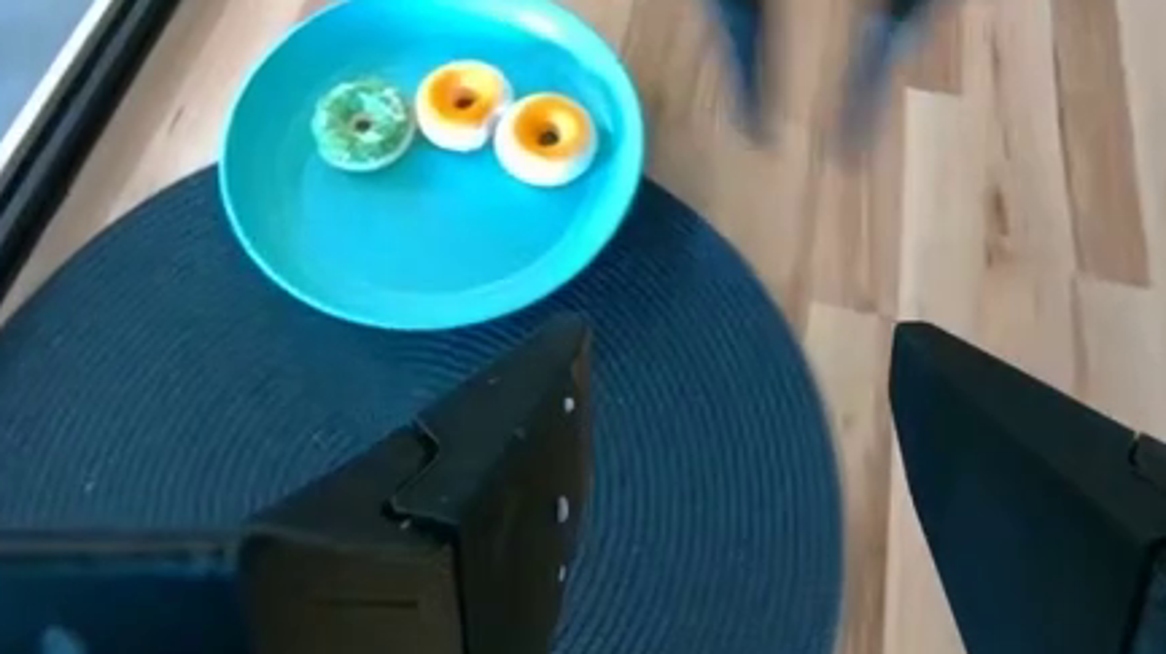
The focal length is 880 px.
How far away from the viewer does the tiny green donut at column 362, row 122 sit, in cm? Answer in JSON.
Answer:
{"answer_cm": 43.6}
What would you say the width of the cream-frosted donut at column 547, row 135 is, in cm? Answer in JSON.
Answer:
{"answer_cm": 5.1}
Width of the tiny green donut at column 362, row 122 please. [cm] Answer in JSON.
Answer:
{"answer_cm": 4.7}
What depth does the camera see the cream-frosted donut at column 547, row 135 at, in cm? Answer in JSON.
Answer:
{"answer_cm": 45.0}
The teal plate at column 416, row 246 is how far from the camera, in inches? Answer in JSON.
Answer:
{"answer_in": 16.8}
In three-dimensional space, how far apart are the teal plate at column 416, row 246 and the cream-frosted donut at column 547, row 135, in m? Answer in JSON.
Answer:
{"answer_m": 0.086}
